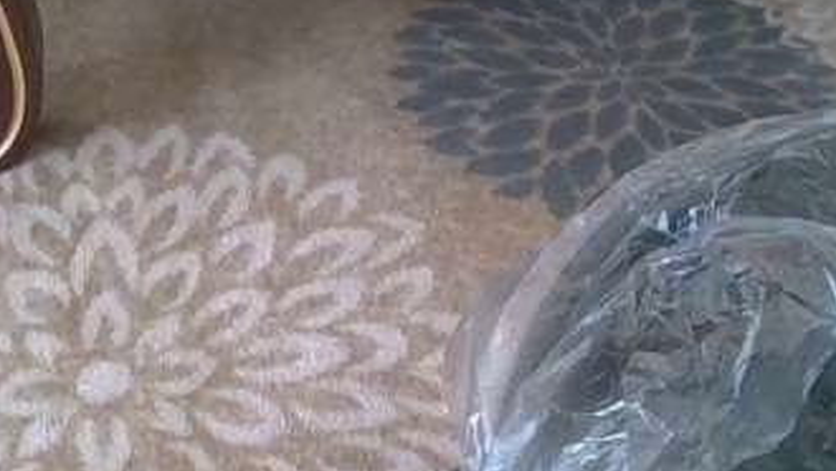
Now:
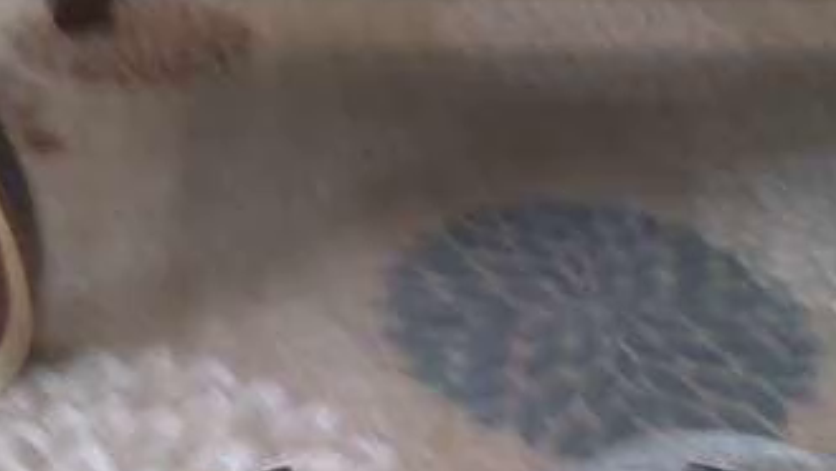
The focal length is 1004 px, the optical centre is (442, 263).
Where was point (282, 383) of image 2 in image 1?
[301, 158]
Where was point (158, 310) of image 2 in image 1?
[162, 82]
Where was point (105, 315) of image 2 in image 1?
[107, 88]
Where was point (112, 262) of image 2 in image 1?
[107, 30]
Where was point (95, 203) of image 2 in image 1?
out of view
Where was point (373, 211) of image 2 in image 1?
out of view
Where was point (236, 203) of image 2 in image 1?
out of view
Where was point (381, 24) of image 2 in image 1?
out of view
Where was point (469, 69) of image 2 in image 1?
out of view
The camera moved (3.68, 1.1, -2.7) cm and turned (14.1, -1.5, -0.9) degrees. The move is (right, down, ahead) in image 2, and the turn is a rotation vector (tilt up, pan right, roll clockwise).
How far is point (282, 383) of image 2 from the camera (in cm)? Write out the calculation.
In image 1: (301, 158)
Lens distortion: small
Without the rotation = (301, 158) rotated by (-14.1, 1.5, 0.9) degrees = (327, 404)
Parallax in x = 327 - 282 = 45 px
Pixels from centre = 327 - 442 = -115 px
Depth = (focal length * move right - pixels from centre * move ahead) / parallax = (1004 * 3.68 - (-115) * (-2.7)) / 45 = (3694.72 - 310.5) / 45 = 3384.22 / 45 = 75.2 cm
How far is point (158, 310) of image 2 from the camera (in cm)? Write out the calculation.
In image 1: (162, 82)
Lens distortion: small
Without the rotation = (162, 82) rotated by (-14.1, 1.5, 0.9) degrees = (195, 327)
Parallax in x = 195 - 158 = 37 px
Pixels from centre = 195 - 442 = -247 px
Depth = (focal length * move right - pixels from centre * move ahead) / parallax = (1004 * 3.68 - (-247) * (-2.7)) / 37 = (3694.72 - 666.9) / 37 = 3027.82 / 37 = 81.8 cm
